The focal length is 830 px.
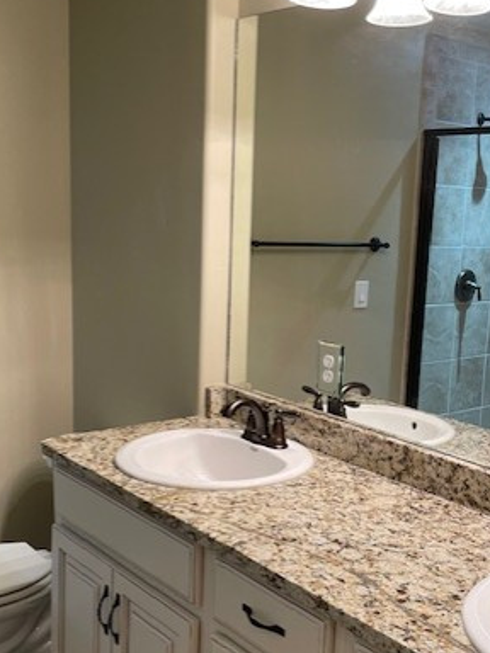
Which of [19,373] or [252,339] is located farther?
[19,373]

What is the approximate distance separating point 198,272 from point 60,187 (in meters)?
0.80

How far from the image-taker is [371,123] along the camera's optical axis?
2096 mm

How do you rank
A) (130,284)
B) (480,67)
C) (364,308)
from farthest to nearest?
1. (130,284)
2. (364,308)
3. (480,67)

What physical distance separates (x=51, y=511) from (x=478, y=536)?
1900mm

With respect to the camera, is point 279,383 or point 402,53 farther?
point 279,383

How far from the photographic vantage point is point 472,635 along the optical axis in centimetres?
117

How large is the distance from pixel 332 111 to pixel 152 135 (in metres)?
0.57

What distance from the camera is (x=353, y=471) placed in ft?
6.44

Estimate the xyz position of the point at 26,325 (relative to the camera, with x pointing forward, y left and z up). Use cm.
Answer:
(289, 75, 0)

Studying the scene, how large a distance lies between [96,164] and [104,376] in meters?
0.70

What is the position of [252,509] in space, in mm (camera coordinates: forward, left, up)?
(1692, -16, -376)

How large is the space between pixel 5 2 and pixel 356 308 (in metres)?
1.54

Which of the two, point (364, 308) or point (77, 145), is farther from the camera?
point (77, 145)

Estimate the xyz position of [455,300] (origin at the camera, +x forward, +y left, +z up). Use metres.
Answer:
(1.89, -0.48, 0.06)

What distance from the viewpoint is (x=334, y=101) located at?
7.27 feet

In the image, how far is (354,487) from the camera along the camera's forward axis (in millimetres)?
1846

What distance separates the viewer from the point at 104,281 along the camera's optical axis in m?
2.77

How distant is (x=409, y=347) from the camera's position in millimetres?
1994

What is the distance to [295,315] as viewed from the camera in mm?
2340

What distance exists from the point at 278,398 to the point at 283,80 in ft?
2.90

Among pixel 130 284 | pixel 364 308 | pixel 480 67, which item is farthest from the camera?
pixel 130 284

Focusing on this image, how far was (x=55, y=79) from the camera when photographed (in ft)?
9.35
